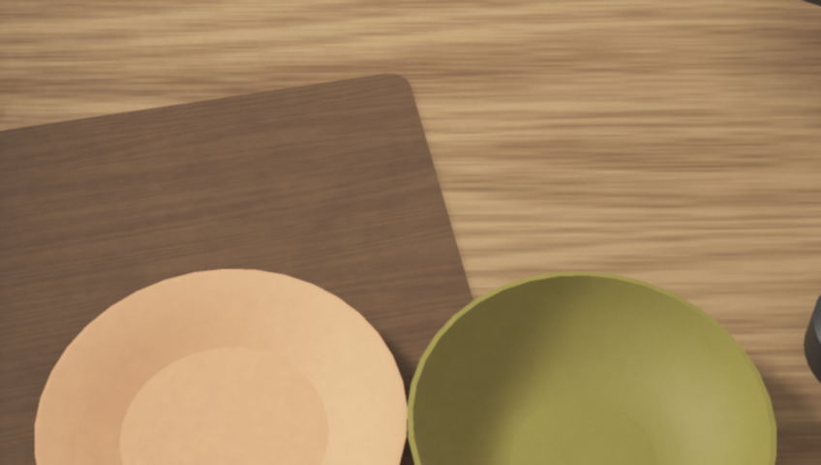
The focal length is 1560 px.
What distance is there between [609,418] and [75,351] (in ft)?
0.990

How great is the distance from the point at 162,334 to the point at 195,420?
0.193 feet

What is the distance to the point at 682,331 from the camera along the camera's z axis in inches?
34.26

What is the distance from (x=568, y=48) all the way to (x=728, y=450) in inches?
13.11

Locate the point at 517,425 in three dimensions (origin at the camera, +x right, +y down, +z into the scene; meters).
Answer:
(0.059, 0.107, 0.865)

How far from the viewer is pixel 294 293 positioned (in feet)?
2.960

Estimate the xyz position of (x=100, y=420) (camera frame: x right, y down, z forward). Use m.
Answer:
(-0.171, 0.104, 0.860)

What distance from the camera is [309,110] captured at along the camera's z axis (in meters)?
1.018

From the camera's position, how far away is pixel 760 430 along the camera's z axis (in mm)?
824

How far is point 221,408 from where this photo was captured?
34.30 inches

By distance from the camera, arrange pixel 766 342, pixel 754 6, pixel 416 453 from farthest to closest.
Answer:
1. pixel 754 6
2. pixel 766 342
3. pixel 416 453

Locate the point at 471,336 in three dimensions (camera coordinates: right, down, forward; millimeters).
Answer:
(34, 58, 867)

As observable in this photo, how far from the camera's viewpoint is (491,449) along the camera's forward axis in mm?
855

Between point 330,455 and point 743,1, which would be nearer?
point 330,455

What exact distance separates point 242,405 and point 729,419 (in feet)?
0.881

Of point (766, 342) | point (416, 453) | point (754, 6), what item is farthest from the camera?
point (754, 6)

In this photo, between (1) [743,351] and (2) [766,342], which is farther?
(2) [766,342]

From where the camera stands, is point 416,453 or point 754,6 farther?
point 754,6

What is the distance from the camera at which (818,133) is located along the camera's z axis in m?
1.010

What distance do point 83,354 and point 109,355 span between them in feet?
0.048

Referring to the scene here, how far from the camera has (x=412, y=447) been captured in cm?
80.7

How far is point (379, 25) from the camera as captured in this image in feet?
3.511

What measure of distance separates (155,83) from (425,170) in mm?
195
